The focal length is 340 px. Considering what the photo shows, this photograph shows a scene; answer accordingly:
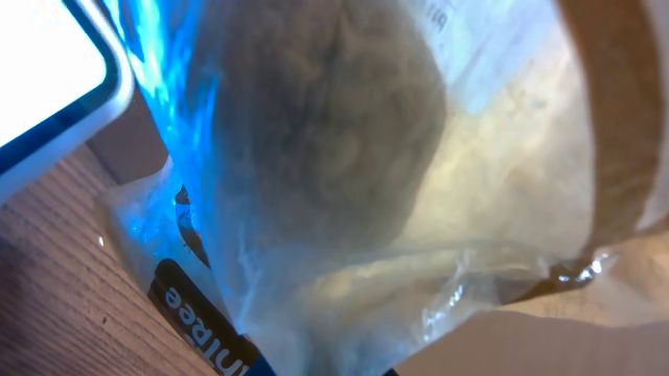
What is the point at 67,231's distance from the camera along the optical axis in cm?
18.3

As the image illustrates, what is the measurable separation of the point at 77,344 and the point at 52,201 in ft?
0.251

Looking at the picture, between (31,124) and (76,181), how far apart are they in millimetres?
106

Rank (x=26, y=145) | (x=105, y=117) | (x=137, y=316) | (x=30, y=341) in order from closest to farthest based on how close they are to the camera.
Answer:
(x=26, y=145)
(x=105, y=117)
(x=30, y=341)
(x=137, y=316)

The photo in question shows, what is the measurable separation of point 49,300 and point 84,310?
19mm

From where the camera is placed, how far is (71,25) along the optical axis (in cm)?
11.6

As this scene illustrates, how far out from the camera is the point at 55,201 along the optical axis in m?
0.181

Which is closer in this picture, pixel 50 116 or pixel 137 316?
pixel 50 116

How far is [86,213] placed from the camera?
196mm

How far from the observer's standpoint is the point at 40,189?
0.577 ft

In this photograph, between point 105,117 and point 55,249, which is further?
point 55,249

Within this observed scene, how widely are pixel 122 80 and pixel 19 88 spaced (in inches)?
1.31

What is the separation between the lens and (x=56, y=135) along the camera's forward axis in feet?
0.364

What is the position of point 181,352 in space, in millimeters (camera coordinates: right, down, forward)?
(-107, 118, 239)

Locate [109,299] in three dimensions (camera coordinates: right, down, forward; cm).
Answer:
(-13.0, 6.6, 19.7)

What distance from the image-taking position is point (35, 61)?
0.107 meters

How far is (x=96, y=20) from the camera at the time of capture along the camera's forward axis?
0.124m
